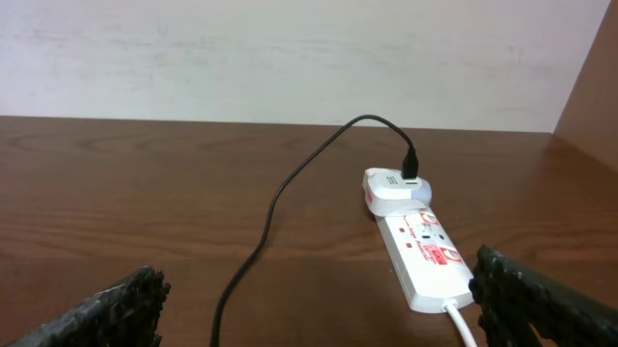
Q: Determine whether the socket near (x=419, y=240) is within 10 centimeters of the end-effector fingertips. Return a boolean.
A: False
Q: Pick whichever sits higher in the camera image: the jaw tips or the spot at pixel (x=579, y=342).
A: The jaw tips.
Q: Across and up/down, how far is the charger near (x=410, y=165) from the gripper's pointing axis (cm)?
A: Right: 11.5 centimeters / down: 6.7 centimeters.
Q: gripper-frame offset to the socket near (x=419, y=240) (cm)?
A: Right: 11.2 centimeters / down: 12.1 centimeters / forward: 18.5 centimeters.
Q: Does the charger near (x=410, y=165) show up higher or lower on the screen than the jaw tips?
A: Higher.
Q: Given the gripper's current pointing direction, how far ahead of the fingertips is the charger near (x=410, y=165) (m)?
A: About 0.251 meters.
